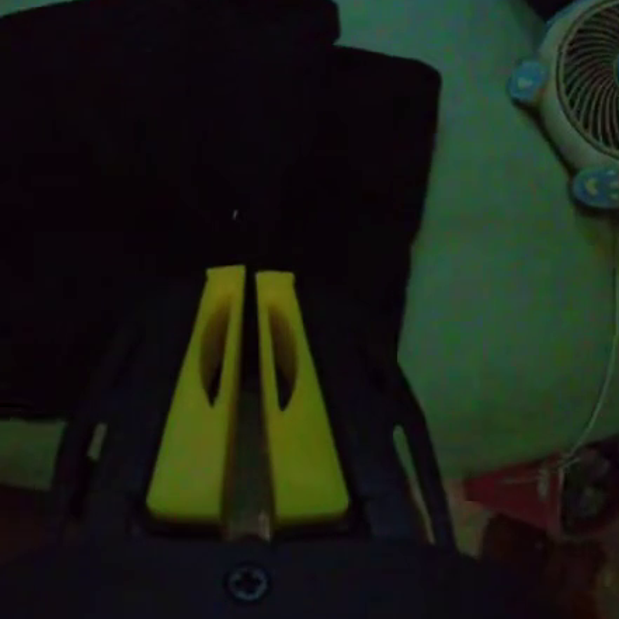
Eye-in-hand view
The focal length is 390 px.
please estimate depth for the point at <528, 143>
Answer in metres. Roughly 0.517 m.
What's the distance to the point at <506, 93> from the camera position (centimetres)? About 54.1 cm.
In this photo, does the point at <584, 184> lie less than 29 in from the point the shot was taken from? yes
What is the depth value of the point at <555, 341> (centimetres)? The depth is 44.1 cm.
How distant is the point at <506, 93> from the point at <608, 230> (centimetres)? About 27.2 cm, straight-line.
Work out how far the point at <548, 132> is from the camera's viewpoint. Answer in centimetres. Its depth is about 52.6 cm.
